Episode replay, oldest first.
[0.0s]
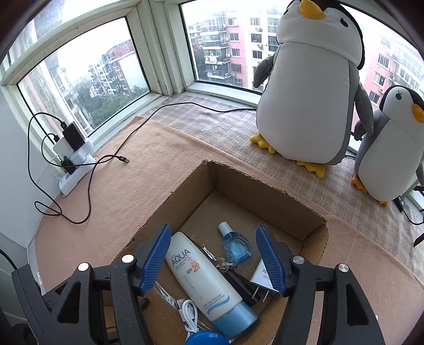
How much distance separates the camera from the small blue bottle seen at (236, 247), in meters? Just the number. 0.176
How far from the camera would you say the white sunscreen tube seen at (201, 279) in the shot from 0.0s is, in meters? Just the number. 0.152
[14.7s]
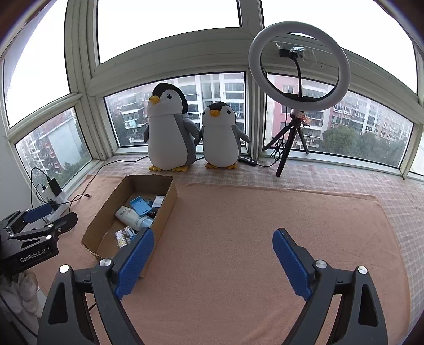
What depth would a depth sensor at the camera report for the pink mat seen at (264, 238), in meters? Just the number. 0.328
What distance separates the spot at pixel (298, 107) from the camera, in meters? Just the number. 0.368
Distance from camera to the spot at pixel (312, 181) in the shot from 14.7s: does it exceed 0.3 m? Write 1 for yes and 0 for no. 1
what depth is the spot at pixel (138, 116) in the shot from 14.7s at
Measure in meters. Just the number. 0.622
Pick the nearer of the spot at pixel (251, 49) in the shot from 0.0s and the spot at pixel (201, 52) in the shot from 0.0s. spot at pixel (251, 49) in the shot from 0.0s
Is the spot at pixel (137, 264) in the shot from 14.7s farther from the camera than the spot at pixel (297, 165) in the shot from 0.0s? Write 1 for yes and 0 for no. 0
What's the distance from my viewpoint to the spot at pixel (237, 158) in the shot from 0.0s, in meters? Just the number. 0.277
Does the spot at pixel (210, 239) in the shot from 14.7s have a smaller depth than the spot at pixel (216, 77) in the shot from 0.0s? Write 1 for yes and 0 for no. 1
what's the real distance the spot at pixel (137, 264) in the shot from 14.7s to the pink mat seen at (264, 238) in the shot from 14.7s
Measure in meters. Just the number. 0.304
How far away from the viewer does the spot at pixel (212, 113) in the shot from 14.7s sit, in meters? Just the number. 0.439
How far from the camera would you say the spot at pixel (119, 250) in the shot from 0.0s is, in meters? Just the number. 0.210
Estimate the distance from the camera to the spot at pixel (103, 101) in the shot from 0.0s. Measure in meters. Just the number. 0.359
